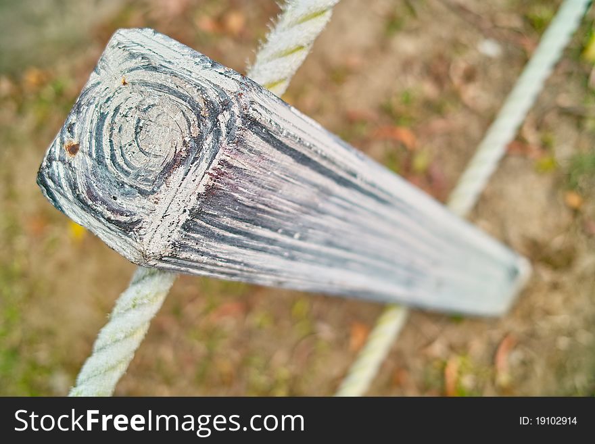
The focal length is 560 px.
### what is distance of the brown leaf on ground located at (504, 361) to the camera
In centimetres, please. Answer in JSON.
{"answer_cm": 73.0}

